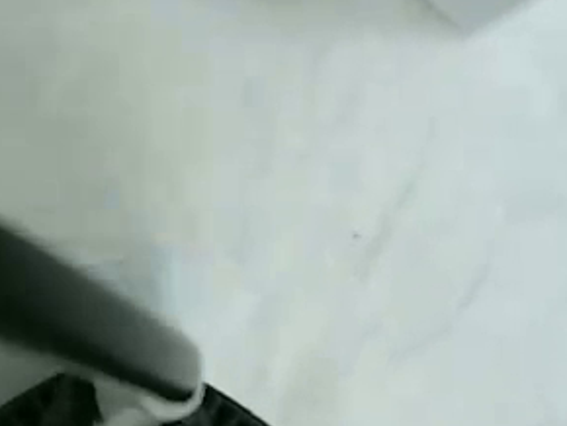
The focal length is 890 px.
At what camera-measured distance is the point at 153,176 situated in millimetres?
131

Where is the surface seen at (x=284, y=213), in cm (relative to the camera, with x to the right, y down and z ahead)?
(0.0, 0.0, 13.5)

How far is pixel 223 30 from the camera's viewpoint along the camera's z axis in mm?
135

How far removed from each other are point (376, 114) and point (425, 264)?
24 mm

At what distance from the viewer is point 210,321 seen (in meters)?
0.132

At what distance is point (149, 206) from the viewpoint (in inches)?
5.14

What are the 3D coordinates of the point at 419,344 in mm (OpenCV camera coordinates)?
(20, 20, 139)

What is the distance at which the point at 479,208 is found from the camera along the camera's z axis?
0.142 meters

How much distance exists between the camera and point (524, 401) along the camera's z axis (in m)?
0.143

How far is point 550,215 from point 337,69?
0.130 feet

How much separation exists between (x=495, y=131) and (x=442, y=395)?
0.041 m

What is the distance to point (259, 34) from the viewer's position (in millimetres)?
136

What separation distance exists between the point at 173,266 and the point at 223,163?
0.68 inches

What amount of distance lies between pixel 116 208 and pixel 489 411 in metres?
0.065

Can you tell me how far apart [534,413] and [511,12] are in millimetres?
61

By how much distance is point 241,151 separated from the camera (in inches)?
5.28

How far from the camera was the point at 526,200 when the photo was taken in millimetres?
144

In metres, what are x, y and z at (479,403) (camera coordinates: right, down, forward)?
(0.030, 0.029, 0.141)
